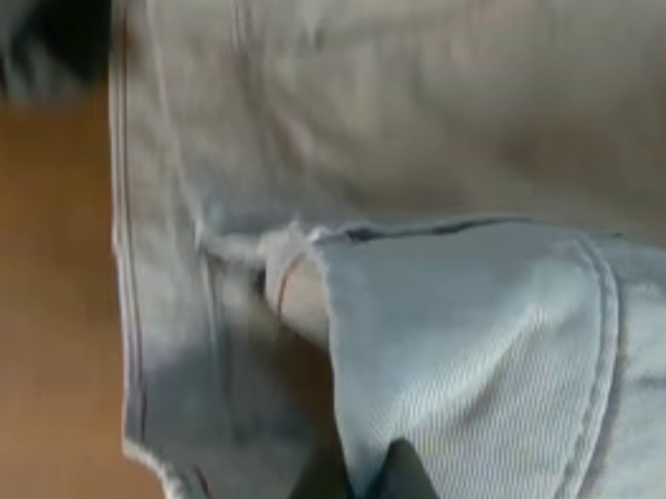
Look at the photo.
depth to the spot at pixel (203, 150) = 37 centimeters
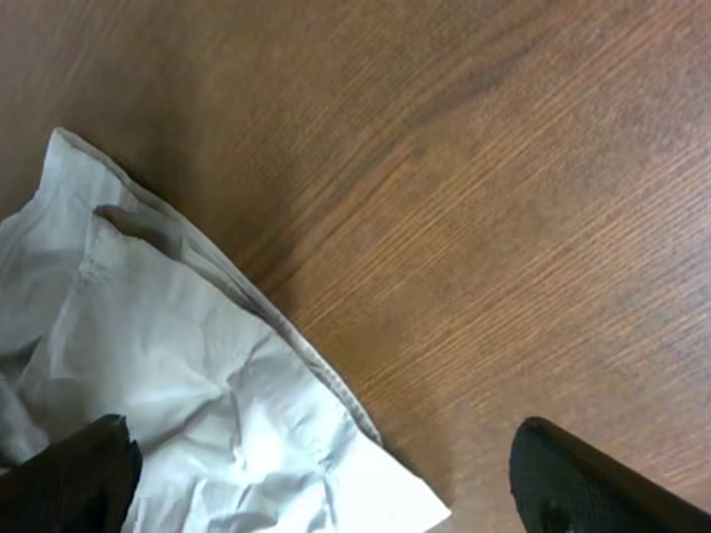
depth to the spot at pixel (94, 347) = 28 centimeters
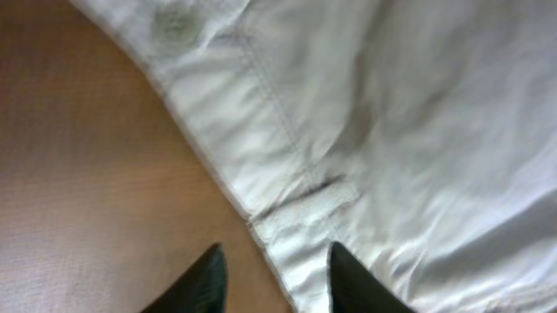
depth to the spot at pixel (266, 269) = 17 centimeters
